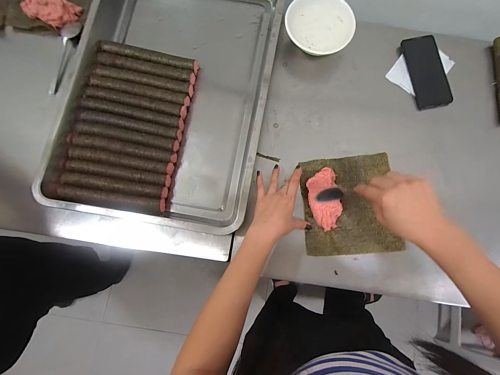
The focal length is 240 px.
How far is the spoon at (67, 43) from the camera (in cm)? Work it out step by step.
Edge pixels: (77, 21), (48, 93)
Real span parallel to the image plane ≈ 16.7 cm
Span in pixels = √((77 - 48)² + (93 - 21)²) = 78 px
Distance = focal length · real span / span in pixels = 240 · 16.7 / 78 = 51.4 cm
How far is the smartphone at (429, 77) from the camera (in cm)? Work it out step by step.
Edge pixels: (415, 37), (435, 108)
Real span parallel to the image plane ≈ 16.5 cm
Span in pixels = √((435 - 415)² + (108 - 37)²) = 74 px
Distance = focal length · real span / span in pixels = 240 · 16.5 / 74 = 53.5 cm
